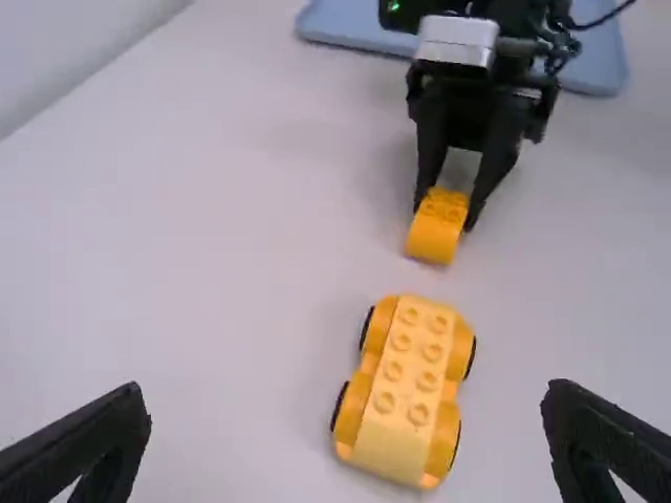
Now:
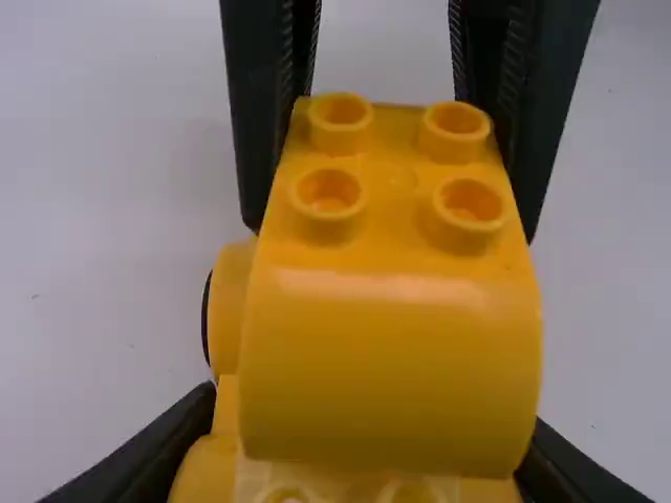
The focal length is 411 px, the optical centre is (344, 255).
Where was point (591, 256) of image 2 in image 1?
[576, 348]
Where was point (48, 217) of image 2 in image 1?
[301, 251]
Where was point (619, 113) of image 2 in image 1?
[646, 260]
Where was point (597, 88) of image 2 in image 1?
[641, 237]
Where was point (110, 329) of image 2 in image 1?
[328, 316]
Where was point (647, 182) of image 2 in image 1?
[638, 314]
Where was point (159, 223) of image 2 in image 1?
[352, 268]
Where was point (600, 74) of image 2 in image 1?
[649, 226]
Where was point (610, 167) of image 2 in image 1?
[618, 297]
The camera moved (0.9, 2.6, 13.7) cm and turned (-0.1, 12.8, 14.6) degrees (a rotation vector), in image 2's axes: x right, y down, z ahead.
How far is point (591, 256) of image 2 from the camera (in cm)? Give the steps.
Same point in image 1: (576, 348)
Lens distortion: small
Corrected for the turn = (576, 348) rotated by (0.1, -12.8, -14.6) degrees = (481, 294)
Disparity in x = 481 - 591 = -110 px
Pixels from centre = 481 - 344 = 137 px
Depth = (focal length * move right - pixels from centre * move ahead) / disparity = (411 * 0.9 - 137 * 13.7) / (-110) = (369.9 - 1876.9) / (-110) = -1507 / (-110) = 13.7 cm
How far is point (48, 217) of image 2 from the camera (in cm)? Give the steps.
Same point in image 1: (301, 251)
Lens distortion: small
Corrected for the turn = (301, 251) rotated by (0.1, -12.8, -14.6) degrees = (206, 274)
Disparity in x = 206 - 48 = 158 px
Pixels from centre = 206 - 344 = -138 px
Depth = (focal length * move right - pixels from centre * move ahead) / disparity = (411 * 0.9 - (-138) * 13.7) / 158 = (369.9 - (-1890.6)) / 158 = 2260.5 / 158 = 14.3 cm
